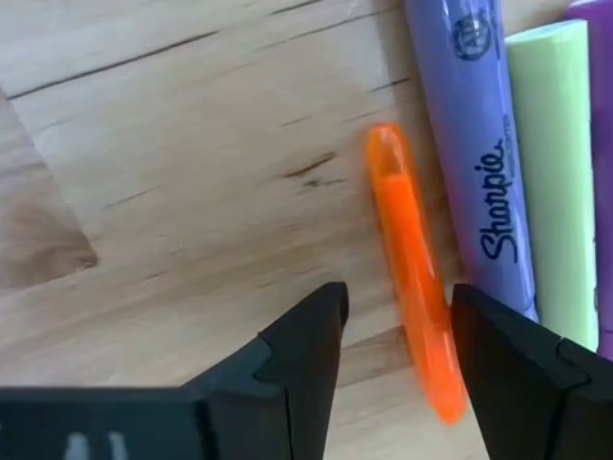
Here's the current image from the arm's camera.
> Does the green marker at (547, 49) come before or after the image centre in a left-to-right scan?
After.
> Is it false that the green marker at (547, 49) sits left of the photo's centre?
Yes.
